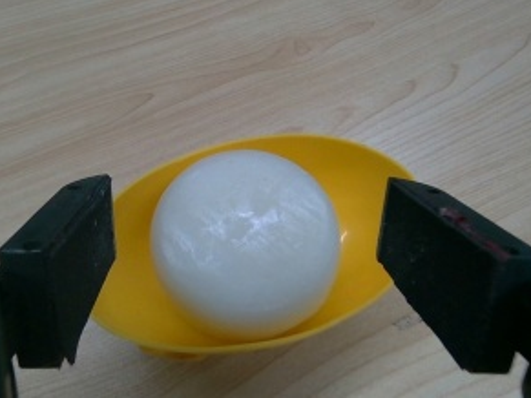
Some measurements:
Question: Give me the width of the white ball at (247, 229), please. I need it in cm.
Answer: Roughly 6.2 cm.

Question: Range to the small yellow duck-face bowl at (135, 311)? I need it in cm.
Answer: Roughly 14.1 cm.

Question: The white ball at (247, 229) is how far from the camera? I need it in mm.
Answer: Roughly 129 mm.

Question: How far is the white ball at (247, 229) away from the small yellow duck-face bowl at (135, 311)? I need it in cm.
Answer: Roughly 5.0 cm.

